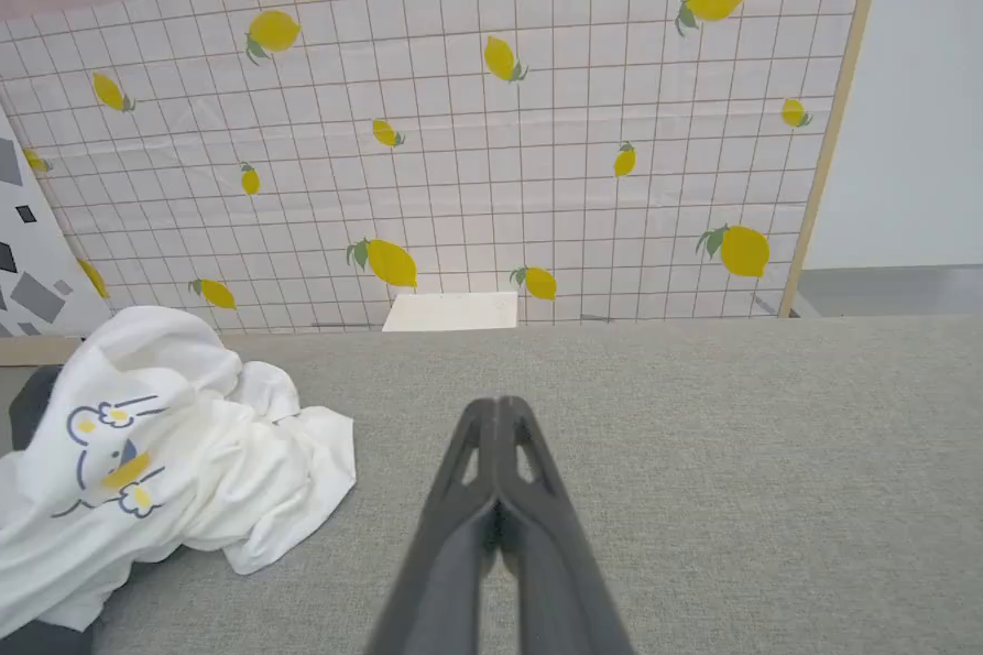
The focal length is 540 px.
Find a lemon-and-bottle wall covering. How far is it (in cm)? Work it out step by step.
Position in the image: (309, 157)
Edges: (33, 166), (816, 166)
Apparent size = 816 - 33 = 783 px
Real size ≈ 124.9 cm
Depth = focal length · real size / apparent size = 540 · 124.9 / 783 = 86.1 cm
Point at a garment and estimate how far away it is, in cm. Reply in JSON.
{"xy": [177, 458], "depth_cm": 23.9}
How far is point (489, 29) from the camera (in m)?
0.72
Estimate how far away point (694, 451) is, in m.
0.29
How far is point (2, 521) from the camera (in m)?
0.21
